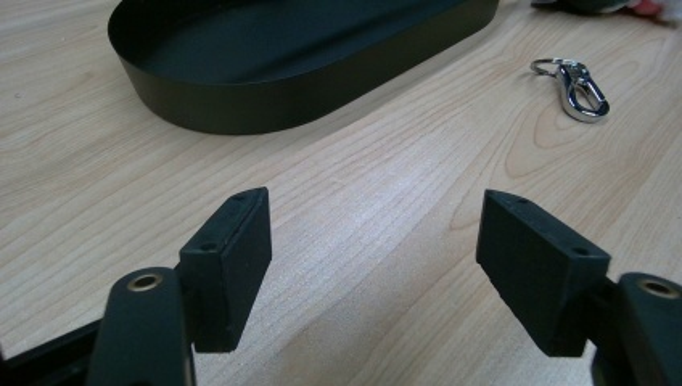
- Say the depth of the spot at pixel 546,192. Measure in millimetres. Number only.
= 161
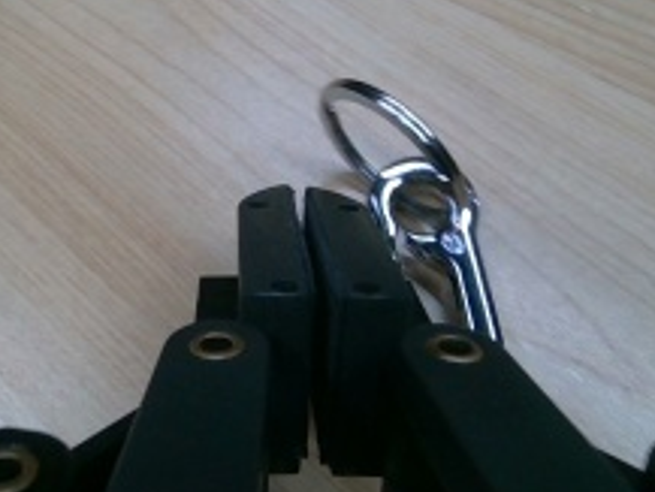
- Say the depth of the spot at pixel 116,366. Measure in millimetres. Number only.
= 107
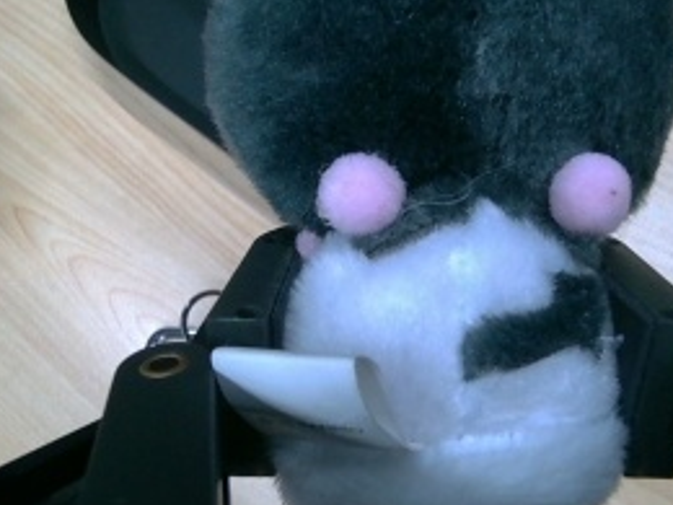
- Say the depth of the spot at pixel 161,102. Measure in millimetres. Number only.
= 296
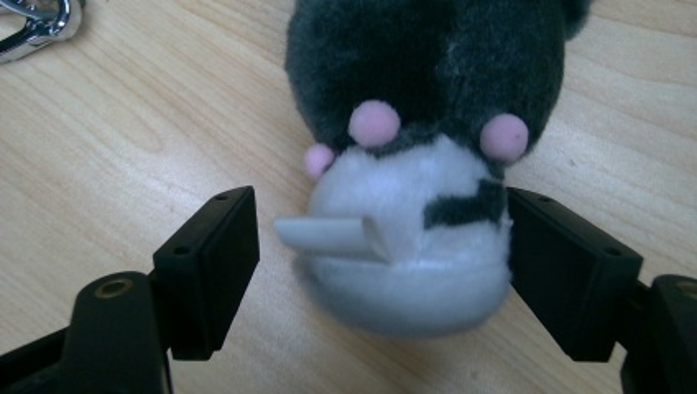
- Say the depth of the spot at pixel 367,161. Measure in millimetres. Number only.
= 67
